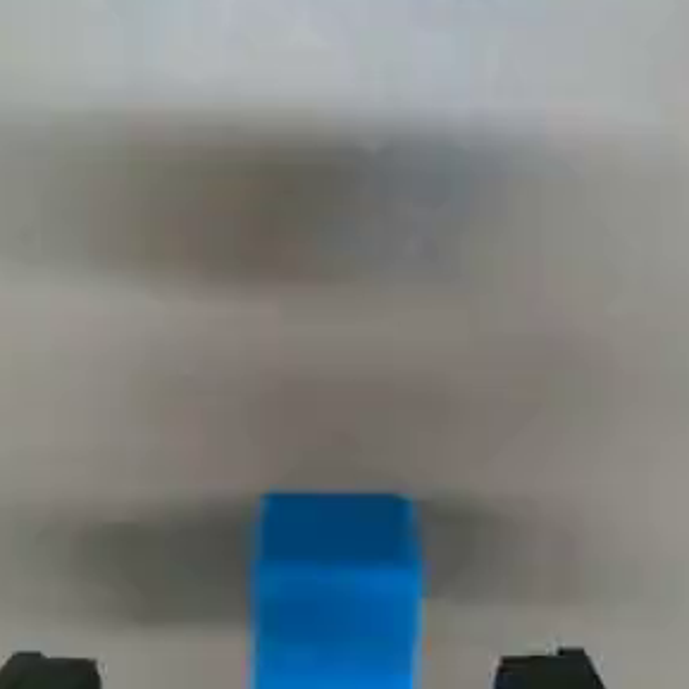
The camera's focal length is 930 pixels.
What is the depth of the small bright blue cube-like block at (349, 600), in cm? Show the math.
Actual span ≈ 3.4 cm
Endpoints: (253, 600), (420, 600)
Span in the image = 420 − 253 = 167 px
Distance from the camera = focal length × actual span ÷ span in the image = 930 × 3.4 ÷ 167 = 18.9 cm
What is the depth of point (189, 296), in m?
0.203
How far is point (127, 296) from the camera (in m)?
0.202
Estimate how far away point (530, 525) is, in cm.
22.6
